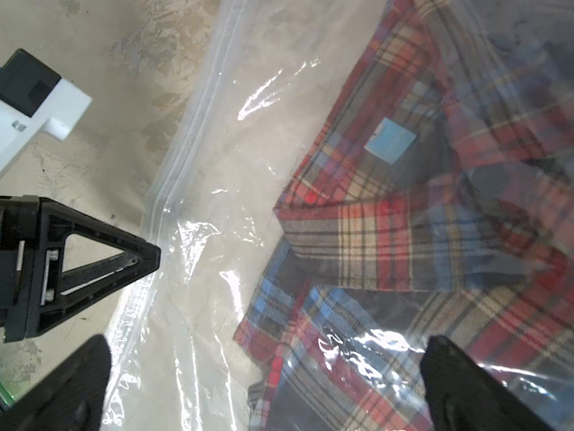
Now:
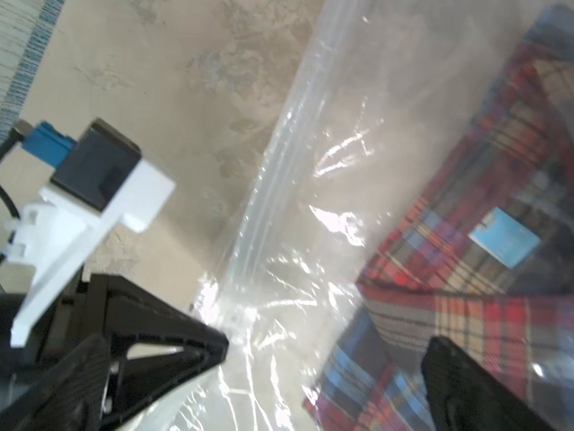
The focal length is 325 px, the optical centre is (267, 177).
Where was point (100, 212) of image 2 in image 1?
moved
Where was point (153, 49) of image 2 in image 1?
[78, 38]
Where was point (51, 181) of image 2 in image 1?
moved
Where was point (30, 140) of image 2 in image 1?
moved
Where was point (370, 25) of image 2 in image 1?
out of view
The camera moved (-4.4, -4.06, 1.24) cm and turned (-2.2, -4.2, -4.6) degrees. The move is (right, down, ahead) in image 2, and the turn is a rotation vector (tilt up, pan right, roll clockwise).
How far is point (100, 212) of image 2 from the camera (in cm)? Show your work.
Same point in image 1: it moved, so can't triangulate
Depth ~ 14.2 cm
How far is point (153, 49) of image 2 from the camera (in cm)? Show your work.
Same point in image 1: (78, 38)
Lens distortion: small, but non-square pixels can throw off triangulation
Depth ~ 33.9 cm
